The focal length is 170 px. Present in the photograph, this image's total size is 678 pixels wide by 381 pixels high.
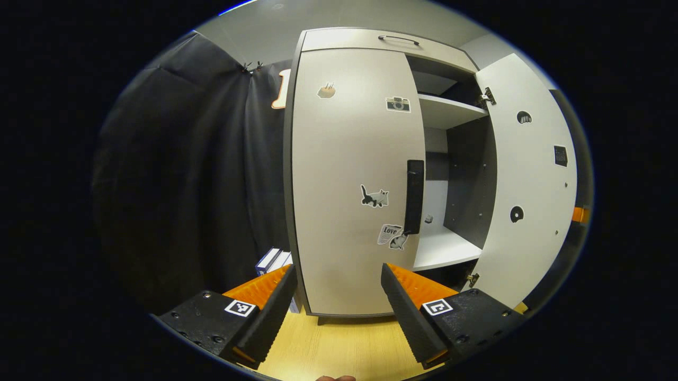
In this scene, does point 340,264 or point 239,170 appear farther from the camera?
point 239,170

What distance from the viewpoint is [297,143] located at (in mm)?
288

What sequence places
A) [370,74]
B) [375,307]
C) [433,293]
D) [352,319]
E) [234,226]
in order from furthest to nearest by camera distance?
[234,226] > [352,319] > [375,307] > [370,74] > [433,293]

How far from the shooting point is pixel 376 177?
287 mm

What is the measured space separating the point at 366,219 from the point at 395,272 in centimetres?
18.3

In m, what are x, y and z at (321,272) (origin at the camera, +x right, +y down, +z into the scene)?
(-0.038, 0.199, 0.338)

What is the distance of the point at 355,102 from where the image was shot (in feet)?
0.88

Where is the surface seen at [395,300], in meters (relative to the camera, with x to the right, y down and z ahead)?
(0.040, 0.087, 0.094)

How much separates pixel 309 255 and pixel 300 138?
0.27 meters

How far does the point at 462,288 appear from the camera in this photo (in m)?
0.36

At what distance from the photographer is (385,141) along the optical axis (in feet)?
0.90

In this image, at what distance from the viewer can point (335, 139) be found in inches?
11.09

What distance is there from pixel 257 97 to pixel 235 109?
6.22 inches

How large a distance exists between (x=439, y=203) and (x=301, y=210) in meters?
0.51

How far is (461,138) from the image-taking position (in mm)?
419

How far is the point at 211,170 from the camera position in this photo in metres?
0.54

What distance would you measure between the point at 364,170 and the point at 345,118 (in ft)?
0.36

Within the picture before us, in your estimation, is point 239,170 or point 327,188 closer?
point 327,188

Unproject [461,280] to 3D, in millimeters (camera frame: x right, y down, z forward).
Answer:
(409, 329, 382)

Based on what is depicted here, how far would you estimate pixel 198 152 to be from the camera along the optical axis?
449 millimetres

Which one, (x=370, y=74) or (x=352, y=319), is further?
(x=352, y=319)

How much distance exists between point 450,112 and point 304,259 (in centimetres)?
54.8

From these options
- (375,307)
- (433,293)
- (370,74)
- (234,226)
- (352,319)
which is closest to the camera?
(433,293)
